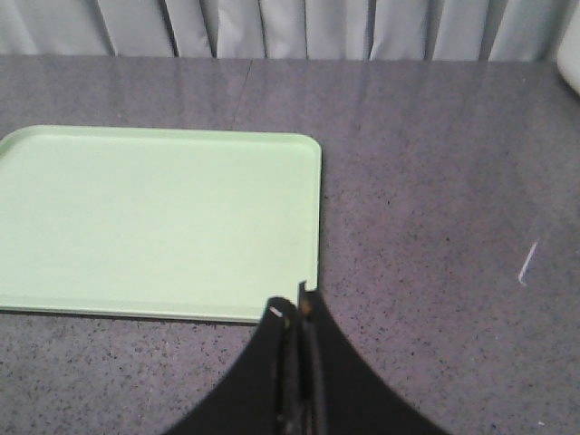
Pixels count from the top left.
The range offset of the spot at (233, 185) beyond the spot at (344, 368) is 15.5 inches.
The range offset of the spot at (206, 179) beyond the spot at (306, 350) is 15.5 inches.
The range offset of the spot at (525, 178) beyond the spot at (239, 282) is 3.9 inches.
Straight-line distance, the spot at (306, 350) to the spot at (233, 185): 15.5 inches.
